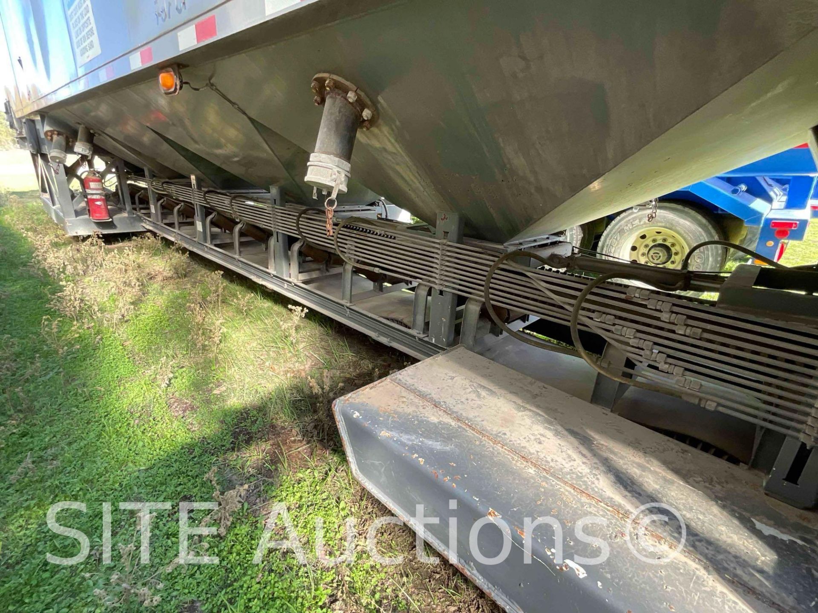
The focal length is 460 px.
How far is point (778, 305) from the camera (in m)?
1.130
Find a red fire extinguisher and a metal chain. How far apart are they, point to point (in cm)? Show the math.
Red fire extinguisher: at (96, 197), depth ≈ 418.9 cm
Metal chain: at (334, 204), depth ≈ 171.0 cm
Difference in the image plane ≈ 266.0 cm
Depth difference = 418.9 - 171.0 = 247.9 cm
Straight-line distance = √(difference in the image plane² + depth difference²) = √(266.0² + 247.9²) = 363.6 cm
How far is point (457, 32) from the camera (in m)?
1.145
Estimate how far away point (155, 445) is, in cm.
191.0
